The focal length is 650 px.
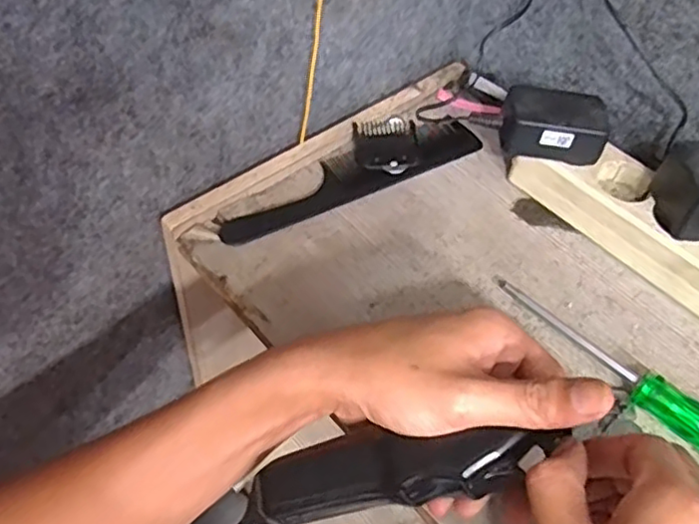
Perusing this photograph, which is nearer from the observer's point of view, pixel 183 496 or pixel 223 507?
pixel 183 496

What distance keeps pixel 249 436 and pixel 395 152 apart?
248 millimetres

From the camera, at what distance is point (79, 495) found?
326mm

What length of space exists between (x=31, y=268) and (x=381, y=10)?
29.1 cm

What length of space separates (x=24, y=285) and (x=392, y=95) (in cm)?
30.7

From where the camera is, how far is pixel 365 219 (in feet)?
1.518

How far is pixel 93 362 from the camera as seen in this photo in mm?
499

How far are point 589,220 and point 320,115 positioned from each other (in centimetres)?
21.1

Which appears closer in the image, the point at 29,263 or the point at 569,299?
the point at 29,263

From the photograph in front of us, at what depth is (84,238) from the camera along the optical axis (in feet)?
1.337

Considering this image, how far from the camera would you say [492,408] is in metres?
0.294

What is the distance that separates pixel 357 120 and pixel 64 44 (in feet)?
0.789

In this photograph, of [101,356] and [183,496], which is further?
[101,356]

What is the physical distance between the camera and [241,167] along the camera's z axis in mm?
470

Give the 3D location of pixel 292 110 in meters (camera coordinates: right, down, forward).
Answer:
(-0.041, -0.108, 0.466)

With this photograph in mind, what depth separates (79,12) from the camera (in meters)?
0.309

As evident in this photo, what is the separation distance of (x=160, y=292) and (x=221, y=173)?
0.108m

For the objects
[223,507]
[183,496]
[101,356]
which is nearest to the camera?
[183,496]

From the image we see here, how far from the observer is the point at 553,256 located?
454 millimetres

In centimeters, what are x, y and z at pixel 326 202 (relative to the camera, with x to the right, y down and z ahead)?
(-1.6, -4.2, 46.6)

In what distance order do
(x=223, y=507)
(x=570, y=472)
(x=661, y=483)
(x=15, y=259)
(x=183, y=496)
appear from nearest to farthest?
(x=661, y=483) < (x=570, y=472) < (x=183, y=496) < (x=15, y=259) < (x=223, y=507)

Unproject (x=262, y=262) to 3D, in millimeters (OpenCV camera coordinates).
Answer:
(-57, 0, 430)

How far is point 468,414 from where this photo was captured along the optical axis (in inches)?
11.72
